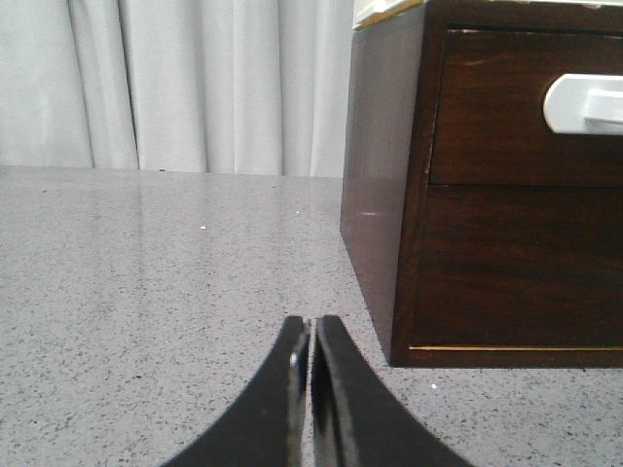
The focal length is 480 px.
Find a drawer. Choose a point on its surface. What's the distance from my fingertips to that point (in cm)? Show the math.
Where the fingertips would meet: pixel (310, 350), depth: about 11.6 cm
Drawer: pixel (494, 138), depth: about 25.7 cm
Forward = object depth - fingertip depth = 25.7 - 11.6 = 14.1 cm
Right of the fingertips: about 9.7 cm
Down from the fingertips: about -7.3 cm
Distance = sqrt(forward^2 + right^2 + down^2) = sqrt(14.1^2 + 9.7^2 + (-7.3)^2) = 18.6 cm
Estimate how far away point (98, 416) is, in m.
0.25
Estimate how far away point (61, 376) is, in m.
0.28
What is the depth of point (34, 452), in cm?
22.4
